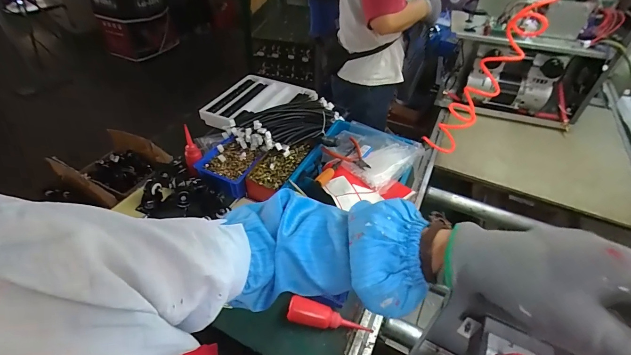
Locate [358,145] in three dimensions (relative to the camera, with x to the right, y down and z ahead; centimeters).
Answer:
(12.6, -9.6, 93.4)

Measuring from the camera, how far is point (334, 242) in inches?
11.19

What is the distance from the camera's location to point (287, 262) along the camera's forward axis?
294 mm

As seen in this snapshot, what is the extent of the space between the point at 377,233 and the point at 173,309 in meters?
0.164

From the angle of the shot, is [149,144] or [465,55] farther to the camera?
[149,144]

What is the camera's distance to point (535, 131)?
3.963 ft

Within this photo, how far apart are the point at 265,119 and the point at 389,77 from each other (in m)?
0.508

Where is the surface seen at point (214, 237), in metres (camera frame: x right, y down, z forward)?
(-0.085, 0.051, 0.266)

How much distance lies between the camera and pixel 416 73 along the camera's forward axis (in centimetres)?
133.9

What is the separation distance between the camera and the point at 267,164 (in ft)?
2.940

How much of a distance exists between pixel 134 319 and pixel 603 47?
55.44 inches

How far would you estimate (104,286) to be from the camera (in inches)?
7.25

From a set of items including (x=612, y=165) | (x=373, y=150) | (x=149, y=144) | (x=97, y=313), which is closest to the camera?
(x=97, y=313)

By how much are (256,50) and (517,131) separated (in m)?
1.652

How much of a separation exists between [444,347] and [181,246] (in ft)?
0.981

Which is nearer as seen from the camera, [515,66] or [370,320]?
[370,320]

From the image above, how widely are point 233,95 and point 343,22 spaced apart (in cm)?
45.7

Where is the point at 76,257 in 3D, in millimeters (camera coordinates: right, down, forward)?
(-132, 44, 174)

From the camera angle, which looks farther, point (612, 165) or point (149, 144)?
point (149, 144)

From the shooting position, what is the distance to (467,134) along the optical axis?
1259mm

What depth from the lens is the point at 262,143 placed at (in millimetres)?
899

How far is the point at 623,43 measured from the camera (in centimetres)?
99.0

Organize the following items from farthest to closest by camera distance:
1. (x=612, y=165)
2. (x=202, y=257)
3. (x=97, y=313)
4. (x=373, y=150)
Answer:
1. (x=612, y=165)
2. (x=373, y=150)
3. (x=202, y=257)
4. (x=97, y=313)
